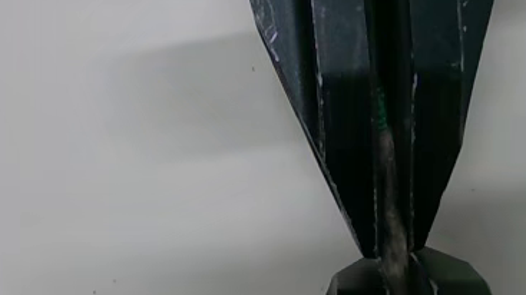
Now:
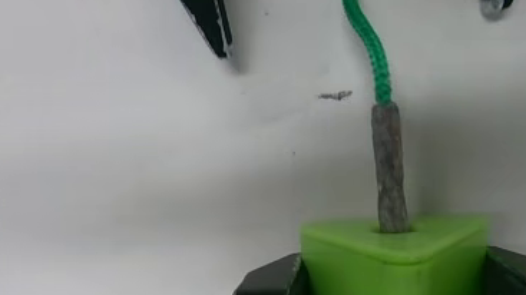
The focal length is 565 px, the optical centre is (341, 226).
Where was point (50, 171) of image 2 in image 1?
out of view
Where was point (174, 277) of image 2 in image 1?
out of view
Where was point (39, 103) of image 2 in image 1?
out of view
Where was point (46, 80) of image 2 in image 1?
out of view
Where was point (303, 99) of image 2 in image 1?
out of view
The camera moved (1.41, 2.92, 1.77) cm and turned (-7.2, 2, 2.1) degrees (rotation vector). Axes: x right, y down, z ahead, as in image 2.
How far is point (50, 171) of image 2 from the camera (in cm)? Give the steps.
Same point in image 1: out of view, so can't triangulate
Depth ≈ 10.3 cm
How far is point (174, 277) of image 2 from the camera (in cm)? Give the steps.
Same point in image 1: out of view, so can't triangulate
Depth ≈ 10.4 cm
